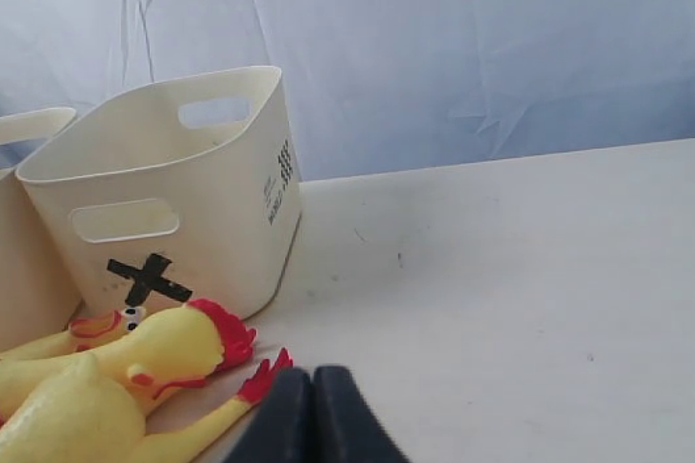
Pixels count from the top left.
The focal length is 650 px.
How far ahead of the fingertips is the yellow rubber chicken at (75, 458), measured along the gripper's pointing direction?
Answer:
18.0 centimetres.
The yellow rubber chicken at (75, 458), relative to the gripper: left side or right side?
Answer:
Pretty sure it's left.
